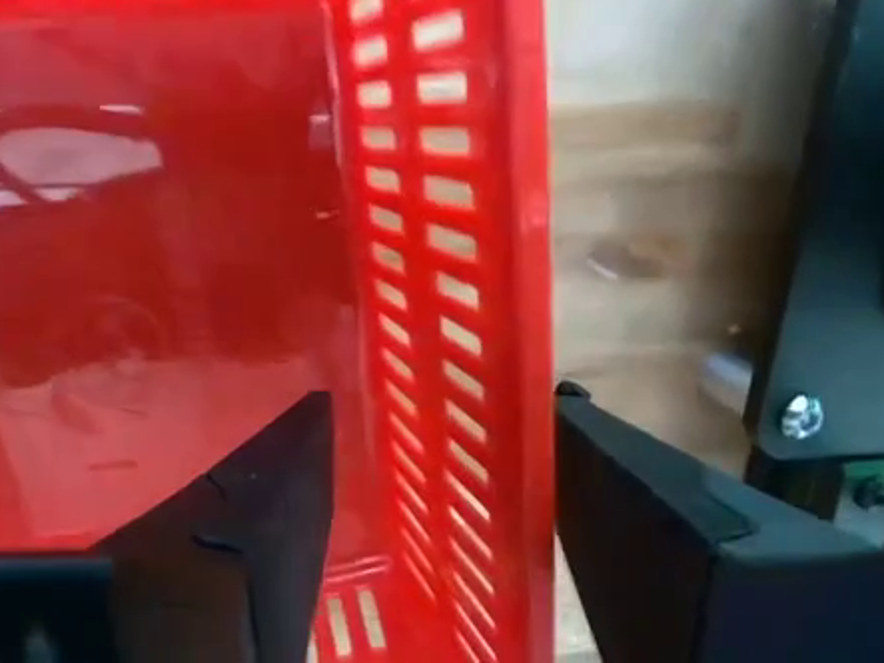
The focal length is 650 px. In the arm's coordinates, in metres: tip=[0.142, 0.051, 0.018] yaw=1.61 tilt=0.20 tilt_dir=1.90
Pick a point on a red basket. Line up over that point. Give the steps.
Red basket: at (338, 62)
Where the gripper would land: (445, 415)
Error right in the picture: about -0.013 m
Error up in the picture: about 0.058 m
Picture right, in the arm's axes = (cos(yaw), sin(yaw)) = (cos(1.61), sin(1.61)) = (-0.039, 0.999)
Picture up, in the arm's axes = (-sin(yaw), cos(yaw)) = (-0.999, -0.039)
Move = error right * picture right + error up * picture up = -0.013 * (-0.039, 0.999) + 0.058 * (-0.999, -0.039) = (-0.057, -0.015) m
Target = tip + move = (0.142, 0.051) + (-0.057, -0.015) = (0.085, 0.036) m
Distance to move = sqrt((-0.057)^2 + (-0.015)^2) = 0.059 m
Lined up already (within 0.02 m)? 0.059 >= 0.02, so no
